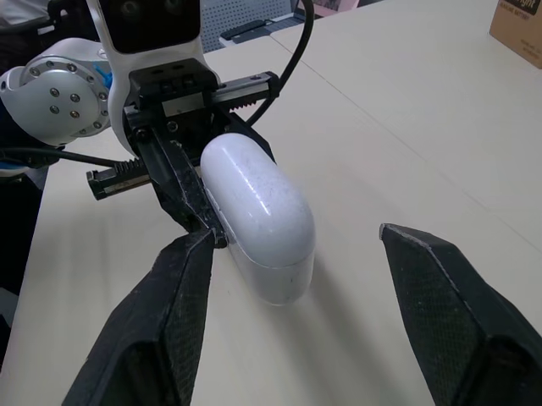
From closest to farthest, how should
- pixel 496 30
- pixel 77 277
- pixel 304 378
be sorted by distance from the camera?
pixel 304 378
pixel 77 277
pixel 496 30

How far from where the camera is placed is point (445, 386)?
0.221 feet

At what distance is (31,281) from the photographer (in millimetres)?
307

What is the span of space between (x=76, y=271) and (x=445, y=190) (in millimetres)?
344

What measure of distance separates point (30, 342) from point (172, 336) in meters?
0.275

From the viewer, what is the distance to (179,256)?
7.6 cm

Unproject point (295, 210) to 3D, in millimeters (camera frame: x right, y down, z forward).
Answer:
(7, 2, 91)

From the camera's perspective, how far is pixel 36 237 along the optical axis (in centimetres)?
35.2

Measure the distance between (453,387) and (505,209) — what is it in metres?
0.260

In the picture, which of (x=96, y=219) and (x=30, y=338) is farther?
(x=96, y=219)

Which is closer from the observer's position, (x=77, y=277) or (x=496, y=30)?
(x=77, y=277)

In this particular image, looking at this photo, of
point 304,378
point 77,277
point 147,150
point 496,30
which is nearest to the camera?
point 147,150

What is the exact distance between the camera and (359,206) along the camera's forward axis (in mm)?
299

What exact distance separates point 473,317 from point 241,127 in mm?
130

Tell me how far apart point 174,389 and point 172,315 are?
0.57 inches

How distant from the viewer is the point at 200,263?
8.2cm

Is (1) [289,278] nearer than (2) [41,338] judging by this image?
Yes

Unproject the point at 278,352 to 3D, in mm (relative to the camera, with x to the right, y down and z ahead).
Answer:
(4, 99, 220)

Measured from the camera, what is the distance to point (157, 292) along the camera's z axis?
6.7 cm

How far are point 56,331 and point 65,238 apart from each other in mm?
109

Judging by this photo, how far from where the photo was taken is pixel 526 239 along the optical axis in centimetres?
24.8

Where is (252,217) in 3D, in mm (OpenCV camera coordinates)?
(-5, 4, 90)

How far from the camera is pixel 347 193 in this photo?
0.314m
